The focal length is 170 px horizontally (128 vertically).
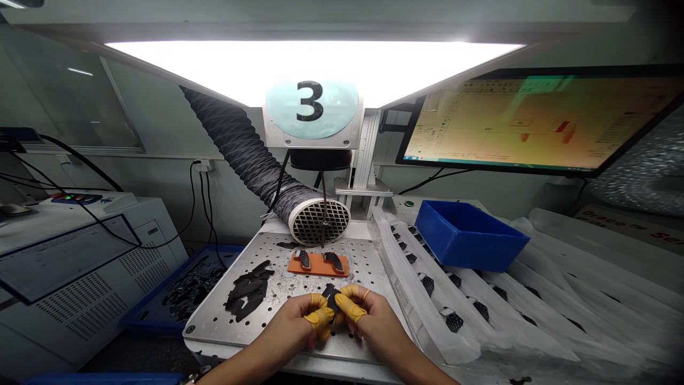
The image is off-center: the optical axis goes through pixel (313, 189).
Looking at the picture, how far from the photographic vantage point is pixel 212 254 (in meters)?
1.168

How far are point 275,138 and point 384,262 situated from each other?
404mm

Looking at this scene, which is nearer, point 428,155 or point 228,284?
point 228,284

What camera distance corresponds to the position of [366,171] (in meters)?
0.509

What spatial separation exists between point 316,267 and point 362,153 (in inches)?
15.68

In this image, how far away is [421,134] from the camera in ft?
1.363

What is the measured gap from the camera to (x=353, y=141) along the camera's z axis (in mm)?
167

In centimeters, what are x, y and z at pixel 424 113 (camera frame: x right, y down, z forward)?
(26.0, -23.6, 39.1)

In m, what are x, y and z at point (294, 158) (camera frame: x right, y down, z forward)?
(-0.026, -0.058, 0.232)

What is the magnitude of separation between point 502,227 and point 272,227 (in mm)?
526

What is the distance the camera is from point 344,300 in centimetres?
23.0

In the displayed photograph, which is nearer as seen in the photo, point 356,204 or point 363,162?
point 363,162

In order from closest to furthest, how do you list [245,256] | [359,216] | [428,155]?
[245,256], [428,155], [359,216]

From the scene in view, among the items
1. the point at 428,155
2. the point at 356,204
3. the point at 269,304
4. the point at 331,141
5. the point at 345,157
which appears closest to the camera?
the point at 331,141

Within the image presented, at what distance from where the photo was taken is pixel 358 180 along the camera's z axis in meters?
0.523

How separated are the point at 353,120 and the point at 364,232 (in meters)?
0.447

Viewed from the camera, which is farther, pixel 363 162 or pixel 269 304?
pixel 363 162

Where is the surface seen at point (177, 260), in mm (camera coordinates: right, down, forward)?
(-802, 553, 987)

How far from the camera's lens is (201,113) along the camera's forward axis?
1.649 feet

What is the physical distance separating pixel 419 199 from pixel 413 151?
0.306m

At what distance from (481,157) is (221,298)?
2.265 feet

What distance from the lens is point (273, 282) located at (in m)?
0.320

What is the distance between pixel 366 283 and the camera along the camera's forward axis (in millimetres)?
324
